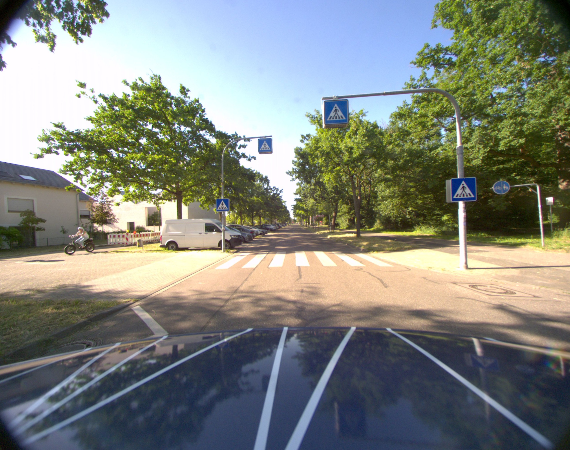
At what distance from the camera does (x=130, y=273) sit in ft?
25.2

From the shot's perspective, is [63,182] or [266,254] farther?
[63,182]

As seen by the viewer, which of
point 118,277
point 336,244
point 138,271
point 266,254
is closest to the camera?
point 118,277

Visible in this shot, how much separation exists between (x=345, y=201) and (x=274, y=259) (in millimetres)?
33408

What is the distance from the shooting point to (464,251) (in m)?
9.85

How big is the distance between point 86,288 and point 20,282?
298 centimetres

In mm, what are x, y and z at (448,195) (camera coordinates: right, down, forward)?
(5165, -1005, 6356)

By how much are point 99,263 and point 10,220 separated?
2160 cm

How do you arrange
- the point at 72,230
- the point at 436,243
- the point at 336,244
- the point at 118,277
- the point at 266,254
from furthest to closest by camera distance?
the point at 72,230
the point at 336,244
the point at 436,243
the point at 266,254
the point at 118,277

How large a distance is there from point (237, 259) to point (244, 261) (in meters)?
0.86

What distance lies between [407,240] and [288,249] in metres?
10.0

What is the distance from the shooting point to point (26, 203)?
21537 mm

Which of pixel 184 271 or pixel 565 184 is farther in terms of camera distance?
pixel 565 184

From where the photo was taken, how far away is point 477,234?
15774mm

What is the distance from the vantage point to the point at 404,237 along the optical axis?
688 inches

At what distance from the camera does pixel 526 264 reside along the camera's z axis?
23.3 ft

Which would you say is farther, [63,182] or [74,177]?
[63,182]

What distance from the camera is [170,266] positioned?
8.71 metres

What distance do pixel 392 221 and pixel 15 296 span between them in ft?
97.5

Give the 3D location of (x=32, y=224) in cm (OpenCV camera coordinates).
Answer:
(-2523, -28, 1994)

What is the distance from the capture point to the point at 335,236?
2250 centimetres

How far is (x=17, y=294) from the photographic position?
541 centimetres

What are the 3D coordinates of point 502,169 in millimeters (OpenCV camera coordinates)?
(16250, -4345, 15009)
